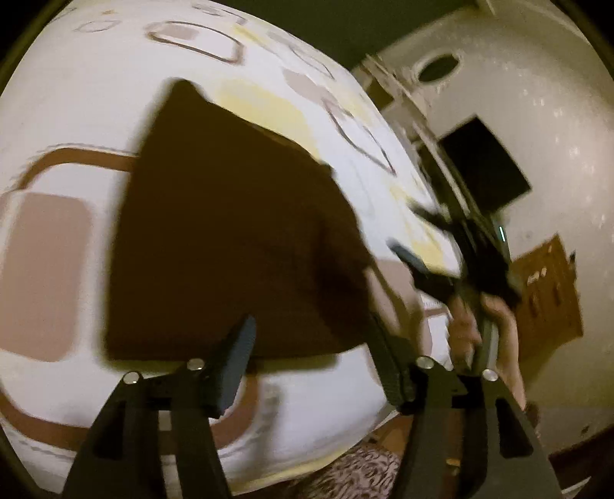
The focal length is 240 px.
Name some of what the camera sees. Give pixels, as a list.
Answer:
- patterned bedsheet (58,115)

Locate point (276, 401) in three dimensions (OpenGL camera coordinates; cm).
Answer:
(-2.4, -10.6, -14.7)

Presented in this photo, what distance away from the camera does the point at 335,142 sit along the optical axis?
0.406 meters

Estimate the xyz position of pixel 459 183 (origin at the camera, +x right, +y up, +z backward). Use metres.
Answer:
(1.092, 0.533, -1.401)

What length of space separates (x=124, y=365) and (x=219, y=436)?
73mm

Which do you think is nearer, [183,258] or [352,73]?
[183,258]

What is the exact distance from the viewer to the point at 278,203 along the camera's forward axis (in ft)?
0.712

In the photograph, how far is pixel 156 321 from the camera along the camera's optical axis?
0.113 meters

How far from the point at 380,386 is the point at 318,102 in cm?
56.0

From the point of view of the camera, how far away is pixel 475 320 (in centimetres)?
18.3

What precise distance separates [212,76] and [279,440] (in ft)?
1.496

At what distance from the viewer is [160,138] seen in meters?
0.163

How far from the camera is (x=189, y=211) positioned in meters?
0.157

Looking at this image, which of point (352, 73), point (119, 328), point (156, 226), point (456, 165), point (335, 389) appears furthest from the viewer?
point (352, 73)

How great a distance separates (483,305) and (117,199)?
12.94 inches

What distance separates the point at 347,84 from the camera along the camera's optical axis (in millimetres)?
857

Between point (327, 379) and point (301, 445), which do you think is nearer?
point (301, 445)

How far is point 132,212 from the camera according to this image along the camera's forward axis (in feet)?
0.414
